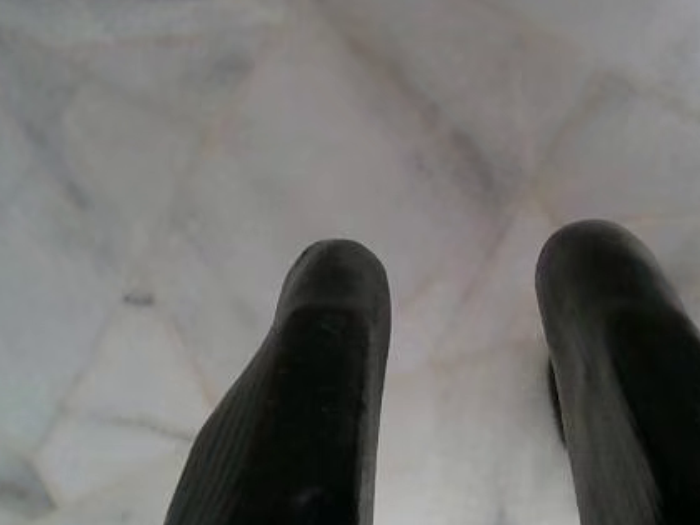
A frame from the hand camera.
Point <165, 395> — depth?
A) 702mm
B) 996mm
A)

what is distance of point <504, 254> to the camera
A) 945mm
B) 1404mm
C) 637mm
C)

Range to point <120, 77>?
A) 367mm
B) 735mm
B)

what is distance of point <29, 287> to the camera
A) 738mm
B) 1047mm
A)

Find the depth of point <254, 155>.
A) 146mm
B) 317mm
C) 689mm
C)

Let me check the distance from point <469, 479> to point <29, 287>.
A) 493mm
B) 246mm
A)

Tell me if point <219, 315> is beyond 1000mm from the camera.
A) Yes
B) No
B)

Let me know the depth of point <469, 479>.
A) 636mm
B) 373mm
A)

